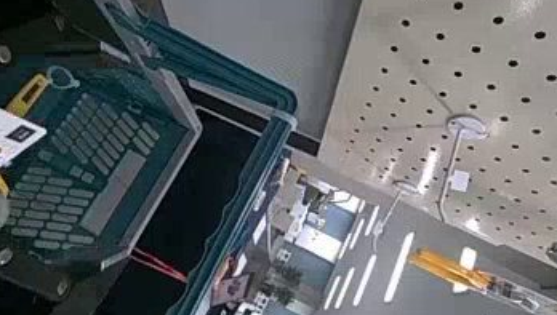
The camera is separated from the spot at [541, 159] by 0.328 m.
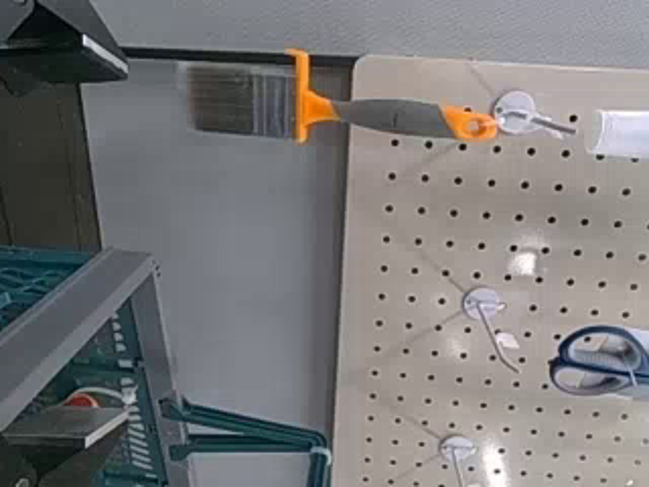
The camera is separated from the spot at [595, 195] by 0.370 m.
